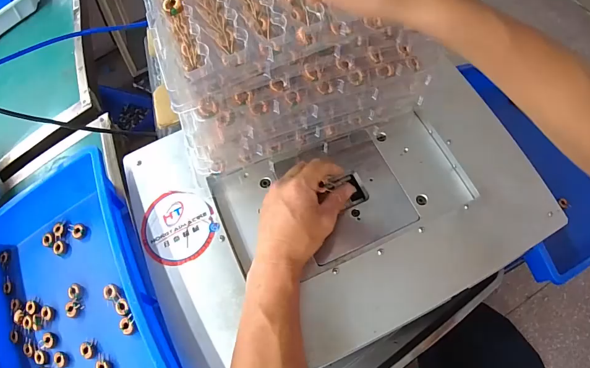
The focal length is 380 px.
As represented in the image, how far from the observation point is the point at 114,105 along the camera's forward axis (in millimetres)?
1509

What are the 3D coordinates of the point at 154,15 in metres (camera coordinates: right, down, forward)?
(-0.153, -0.176, 0.351)

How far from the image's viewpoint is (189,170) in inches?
18.77

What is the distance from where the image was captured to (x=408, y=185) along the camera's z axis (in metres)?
0.46

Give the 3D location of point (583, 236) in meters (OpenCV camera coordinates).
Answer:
(0.502, 0.085, 0.522)

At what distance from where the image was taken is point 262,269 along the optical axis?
36.3 cm

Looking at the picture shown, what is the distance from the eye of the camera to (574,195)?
21.60 inches

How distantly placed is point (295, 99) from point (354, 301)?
223 millimetres

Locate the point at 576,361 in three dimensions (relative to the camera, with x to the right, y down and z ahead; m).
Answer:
(0.898, 0.577, 0.883)

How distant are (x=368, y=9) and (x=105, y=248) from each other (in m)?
0.43

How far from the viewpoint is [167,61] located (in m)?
0.35

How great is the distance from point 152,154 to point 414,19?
373mm

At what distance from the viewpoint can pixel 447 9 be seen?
0.731 feet

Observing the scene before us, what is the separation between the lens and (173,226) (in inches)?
17.29

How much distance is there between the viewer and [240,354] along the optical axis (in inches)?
13.04
